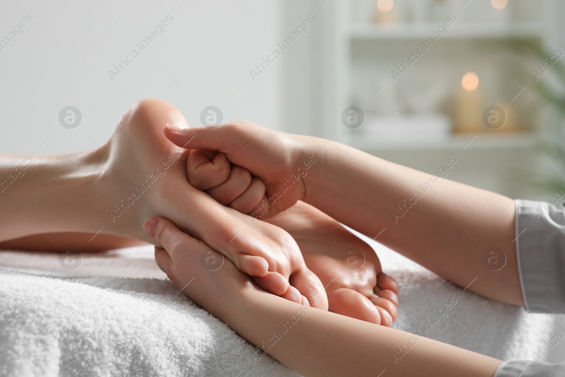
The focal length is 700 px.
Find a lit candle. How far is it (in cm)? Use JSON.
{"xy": [469, 104], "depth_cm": 156.7}
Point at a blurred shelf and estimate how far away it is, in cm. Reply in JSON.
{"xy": [451, 30], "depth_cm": 154.8}
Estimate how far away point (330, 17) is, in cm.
150.0
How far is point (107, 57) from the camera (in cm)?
130.7
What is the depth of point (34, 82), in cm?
122.7
